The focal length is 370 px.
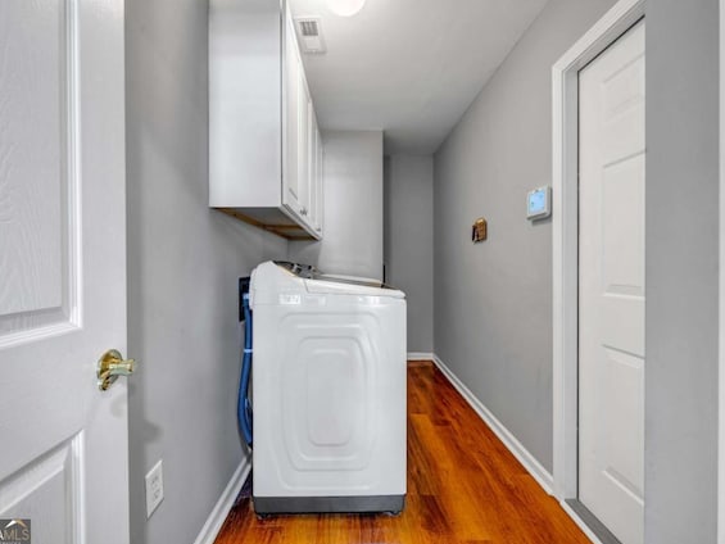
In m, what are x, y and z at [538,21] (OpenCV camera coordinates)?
(0.93, -1.33, 1.94)

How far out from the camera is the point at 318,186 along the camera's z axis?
3.08 m

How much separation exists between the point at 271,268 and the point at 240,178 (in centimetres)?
39

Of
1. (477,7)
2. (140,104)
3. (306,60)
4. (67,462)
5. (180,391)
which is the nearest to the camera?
(67,462)

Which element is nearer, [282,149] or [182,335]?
[182,335]

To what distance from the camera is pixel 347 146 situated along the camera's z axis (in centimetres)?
351

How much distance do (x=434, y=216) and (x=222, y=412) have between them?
337 centimetres

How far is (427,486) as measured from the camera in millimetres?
1821

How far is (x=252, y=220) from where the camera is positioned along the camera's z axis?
2.01 meters

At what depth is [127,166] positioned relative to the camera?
36.8 inches

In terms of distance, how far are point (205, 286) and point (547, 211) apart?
1.62 metres

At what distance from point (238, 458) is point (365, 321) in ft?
3.30

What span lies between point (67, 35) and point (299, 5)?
1.63 m

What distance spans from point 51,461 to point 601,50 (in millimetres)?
2124

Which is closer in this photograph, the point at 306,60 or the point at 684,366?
the point at 684,366

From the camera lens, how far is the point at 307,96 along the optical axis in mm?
2249

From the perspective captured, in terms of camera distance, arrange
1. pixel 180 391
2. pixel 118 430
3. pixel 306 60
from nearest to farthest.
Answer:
1. pixel 118 430
2. pixel 180 391
3. pixel 306 60

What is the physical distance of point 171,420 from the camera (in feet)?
3.82

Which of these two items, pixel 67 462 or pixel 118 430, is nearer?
pixel 67 462

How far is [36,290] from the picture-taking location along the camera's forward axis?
50 cm

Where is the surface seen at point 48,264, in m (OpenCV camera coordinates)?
(-0.44, -0.01, 0.51)

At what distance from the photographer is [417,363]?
13.8 feet

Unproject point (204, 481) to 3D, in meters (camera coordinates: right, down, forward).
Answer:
(-0.61, 0.82, 1.41)
